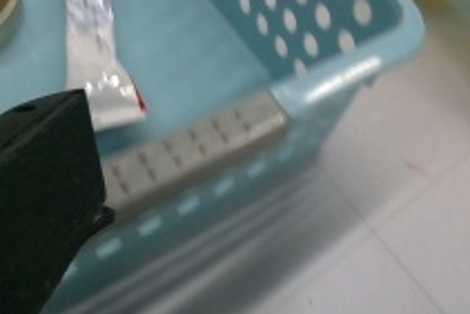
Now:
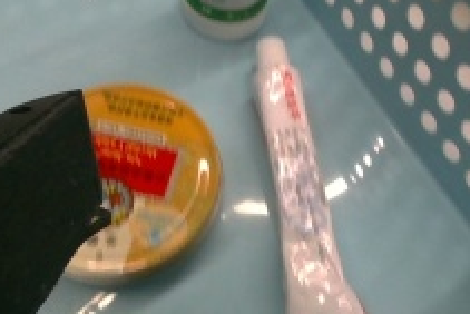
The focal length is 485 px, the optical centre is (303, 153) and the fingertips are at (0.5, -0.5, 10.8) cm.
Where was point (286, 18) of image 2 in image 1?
out of view
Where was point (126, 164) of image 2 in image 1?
out of view
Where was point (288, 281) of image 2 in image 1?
[68, 60]
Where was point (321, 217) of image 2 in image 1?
[103, 18]
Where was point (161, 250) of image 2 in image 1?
out of view
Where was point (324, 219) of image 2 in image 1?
[105, 20]
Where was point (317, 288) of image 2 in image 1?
[92, 65]
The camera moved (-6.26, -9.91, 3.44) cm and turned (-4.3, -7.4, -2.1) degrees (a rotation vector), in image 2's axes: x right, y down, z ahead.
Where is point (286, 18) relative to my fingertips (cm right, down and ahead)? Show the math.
Same point in image 1: out of view, so can't triangulate
Depth ≈ 23.7 cm
Right of the camera = (x − centre x) × depth / focal length = (286 − 303) × 23.7 / 485 = -0.8 cm
Down from the camera = (y − centre y) × depth / focal length = (18 − 153) × 23.7 / 485 = -6.6 cm
Offset = (right, down, depth) − fingertips = (-0.8, -6.6, 23.7) − (0.5, -0.5, 10.8) = (-1.3, -6.1, 12.9) cm
Between the fingers? no
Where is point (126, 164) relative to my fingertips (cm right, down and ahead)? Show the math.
Same point in image 1: out of view, so can't triangulate
Depth ≈ 16.9 cm
Right of the camera = (x − centre x) × depth / focal length = (126 − 303) × 16.9 / 485 = -6.2 cm
Down from the camera = (y − centre y) × depth / focal length = (164 − 153) × 16.9 / 485 = 0.4 cm
Offset = (right, down, depth) − fingertips = (-6.2, 0.4, 16.9) − (0.5, -0.5, 10.8) = (-6.7, 0.9, 6.1) cm
Between the fingers? no
